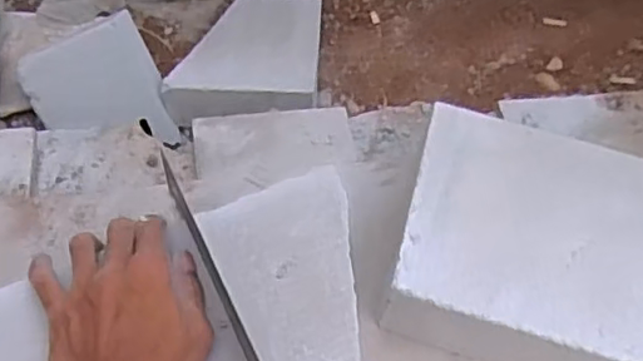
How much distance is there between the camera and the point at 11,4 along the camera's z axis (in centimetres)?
104.4

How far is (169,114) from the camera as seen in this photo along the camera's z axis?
3.044 feet

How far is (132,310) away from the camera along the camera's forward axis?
462 mm

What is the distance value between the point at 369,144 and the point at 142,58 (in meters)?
0.351

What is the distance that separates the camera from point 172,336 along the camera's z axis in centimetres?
46.5

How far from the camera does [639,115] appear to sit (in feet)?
2.459

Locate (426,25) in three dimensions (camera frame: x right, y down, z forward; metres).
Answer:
(0.150, -0.222, 1.074)

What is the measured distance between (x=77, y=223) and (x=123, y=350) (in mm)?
209

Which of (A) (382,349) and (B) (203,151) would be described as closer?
(A) (382,349)

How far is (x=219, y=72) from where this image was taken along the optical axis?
922 mm

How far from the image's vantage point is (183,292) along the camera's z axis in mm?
499

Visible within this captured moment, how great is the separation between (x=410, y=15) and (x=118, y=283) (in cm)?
73.2

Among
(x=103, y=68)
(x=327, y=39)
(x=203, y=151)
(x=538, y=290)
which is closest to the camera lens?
(x=538, y=290)

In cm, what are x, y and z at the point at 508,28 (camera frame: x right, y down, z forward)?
(26.1, -21.4, 106.3)

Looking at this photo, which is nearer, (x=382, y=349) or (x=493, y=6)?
(x=382, y=349)

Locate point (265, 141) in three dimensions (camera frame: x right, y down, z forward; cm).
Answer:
(-5.3, -3.7, 69.7)

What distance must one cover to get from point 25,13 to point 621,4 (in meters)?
0.845

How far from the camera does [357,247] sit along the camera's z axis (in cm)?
64.5

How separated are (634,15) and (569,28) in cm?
9.5

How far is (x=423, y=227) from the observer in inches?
22.55

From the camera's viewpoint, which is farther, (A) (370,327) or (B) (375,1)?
(B) (375,1)

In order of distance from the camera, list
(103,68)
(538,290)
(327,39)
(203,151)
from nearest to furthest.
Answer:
(538,290), (203,151), (103,68), (327,39)

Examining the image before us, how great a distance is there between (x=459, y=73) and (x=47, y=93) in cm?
54.1
